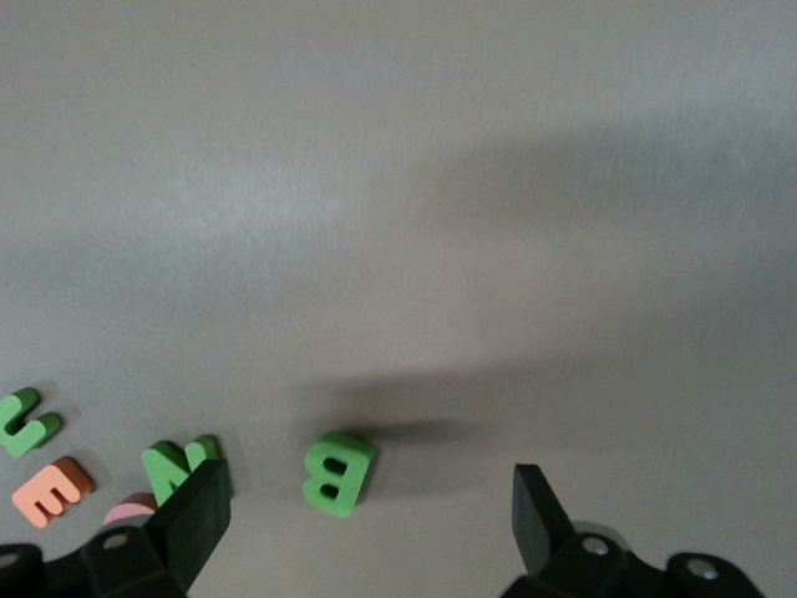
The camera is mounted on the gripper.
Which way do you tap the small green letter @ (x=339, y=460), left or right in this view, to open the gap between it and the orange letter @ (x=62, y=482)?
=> right
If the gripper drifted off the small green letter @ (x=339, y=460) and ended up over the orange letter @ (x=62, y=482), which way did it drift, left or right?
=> left
